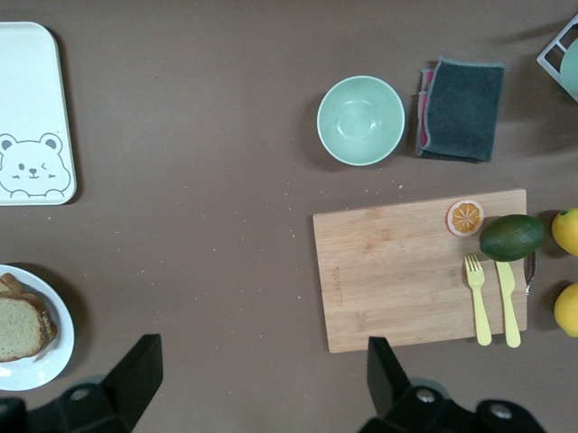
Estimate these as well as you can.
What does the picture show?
Seen from above, a wooden cutting board holds yellow cutlery, a citrus slice and an avocado-like green fruit, with a green bowl, folded cloths, yellow fruit, a bear-print tray and a plate of bread around it, and black gripper fingers at the bottom edge.
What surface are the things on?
They are on a plain grey-brown surface with small pale specks.
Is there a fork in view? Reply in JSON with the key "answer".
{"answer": "yes"}
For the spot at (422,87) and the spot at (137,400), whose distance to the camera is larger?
spot at (422,87)
